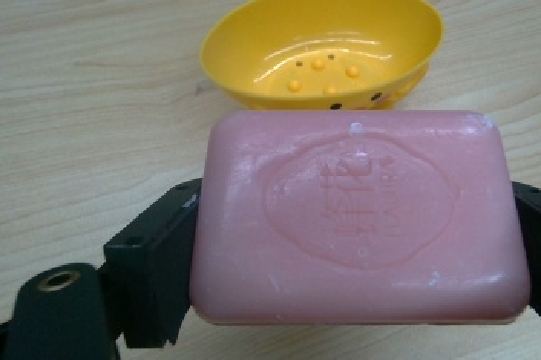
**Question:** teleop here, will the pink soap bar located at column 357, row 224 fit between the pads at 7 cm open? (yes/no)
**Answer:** Yes

